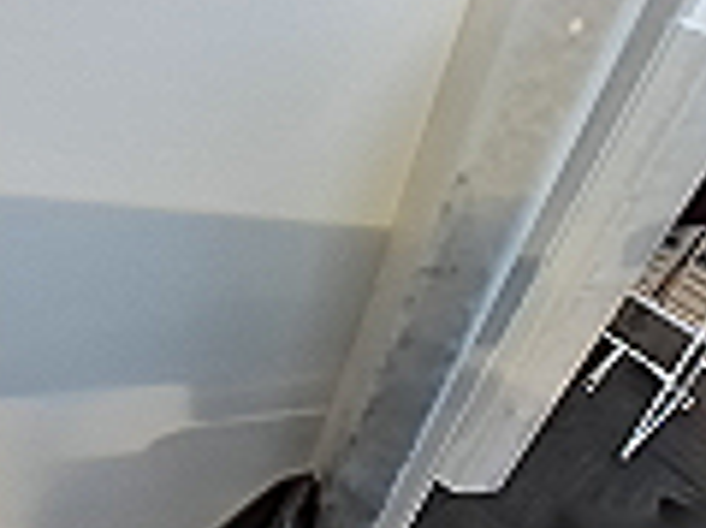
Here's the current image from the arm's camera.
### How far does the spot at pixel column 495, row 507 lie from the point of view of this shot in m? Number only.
1.31

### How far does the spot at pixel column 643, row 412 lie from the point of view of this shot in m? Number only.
1.77

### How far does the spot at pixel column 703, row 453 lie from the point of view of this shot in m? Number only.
1.66

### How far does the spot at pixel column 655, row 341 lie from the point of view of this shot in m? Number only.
2.16

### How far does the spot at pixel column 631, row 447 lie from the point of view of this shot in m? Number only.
1.61

